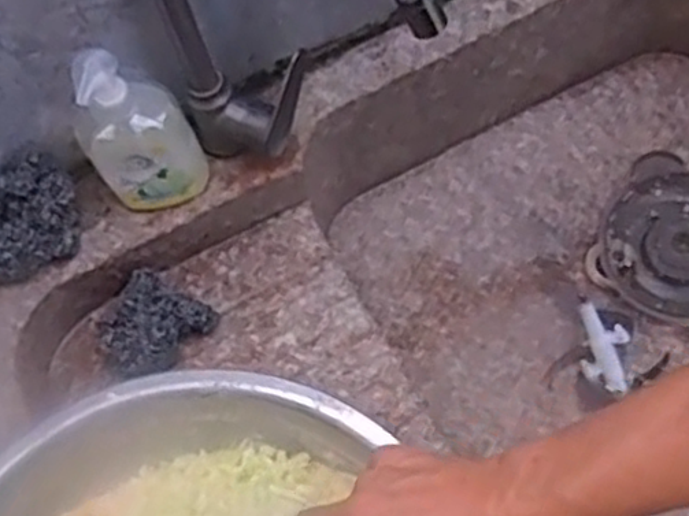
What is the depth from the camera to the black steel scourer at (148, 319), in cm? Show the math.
Edges: (184, 291), (113, 379)
Physical size parallel to the image plane ≈ 10.0 cm
Size in the image = √((184 − 113)² + (379 − 291)²) = 113 px
Focal length ≈ 900 px
Depth = focal length × physical size / size in the image = 900 × 10.0 / 113 = 79.6 cm
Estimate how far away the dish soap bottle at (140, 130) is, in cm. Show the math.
Edges: (80, 51), (182, 205)
Physical size parallel to the image plane ≈ 14.8 cm
Size in the image = √((182 − 80)² + (205 − 51)²) = 185 px
Depth = focal length × physical size / size in the image = 900 × 14.8 / 185 = 72.0 cm
